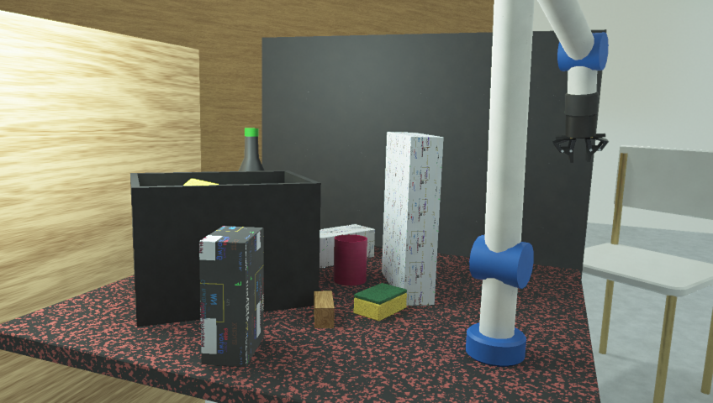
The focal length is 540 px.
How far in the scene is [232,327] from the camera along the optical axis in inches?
27.92

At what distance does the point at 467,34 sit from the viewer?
131.7 cm

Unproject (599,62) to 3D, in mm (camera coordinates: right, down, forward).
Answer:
(412, -236, 911)

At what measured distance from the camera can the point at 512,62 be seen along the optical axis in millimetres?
673

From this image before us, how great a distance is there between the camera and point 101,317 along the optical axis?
0.871 m

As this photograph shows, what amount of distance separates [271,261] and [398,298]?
0.226m

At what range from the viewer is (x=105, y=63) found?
1.207 m

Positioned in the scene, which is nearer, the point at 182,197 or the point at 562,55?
the point at 182,197

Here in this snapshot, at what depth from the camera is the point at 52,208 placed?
110.9 centimetres

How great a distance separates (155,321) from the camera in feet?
2.784

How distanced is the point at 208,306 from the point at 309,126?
868mm

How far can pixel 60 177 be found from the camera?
112.0 centimetres

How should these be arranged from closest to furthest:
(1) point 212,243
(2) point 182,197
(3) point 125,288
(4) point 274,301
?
(1) point 212,243 < (2) point 182,197 < (4) point 274,301 < (3) point 125,288

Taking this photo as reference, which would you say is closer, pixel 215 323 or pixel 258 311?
pixel 215 323

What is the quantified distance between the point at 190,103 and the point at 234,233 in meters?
0.874

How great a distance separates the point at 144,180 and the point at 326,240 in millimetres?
401

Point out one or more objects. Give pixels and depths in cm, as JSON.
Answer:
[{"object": "sponge", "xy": [380, 301], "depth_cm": 88.4}, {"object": "block", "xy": [324, 310], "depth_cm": 85.0}, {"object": "box", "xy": [231, 295], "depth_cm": 70.2}]

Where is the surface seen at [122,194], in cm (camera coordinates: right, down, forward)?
(-56.2, -1.7, 128.7)
